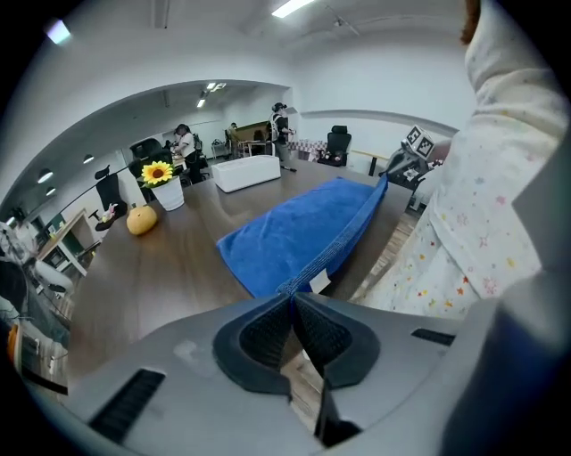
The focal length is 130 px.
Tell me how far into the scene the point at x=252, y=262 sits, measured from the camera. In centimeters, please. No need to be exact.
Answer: About 22 cm from the camera.
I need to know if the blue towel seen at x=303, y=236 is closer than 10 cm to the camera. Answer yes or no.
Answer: no
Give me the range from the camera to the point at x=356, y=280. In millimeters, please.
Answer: About 187 mm.
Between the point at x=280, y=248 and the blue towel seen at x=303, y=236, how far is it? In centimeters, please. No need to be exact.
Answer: Looks like 5 cm.
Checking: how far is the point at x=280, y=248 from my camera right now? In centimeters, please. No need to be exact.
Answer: Maybe 24 cm.
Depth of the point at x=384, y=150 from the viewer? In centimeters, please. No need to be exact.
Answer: The point at x=384, y=150 sits about 192 cm away.
